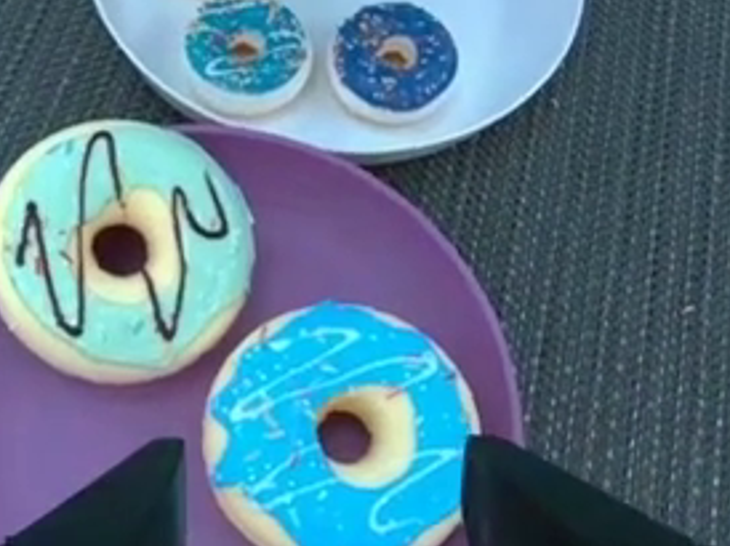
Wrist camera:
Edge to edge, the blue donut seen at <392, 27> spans 0.05 m.
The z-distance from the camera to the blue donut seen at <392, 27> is 0.32 m.
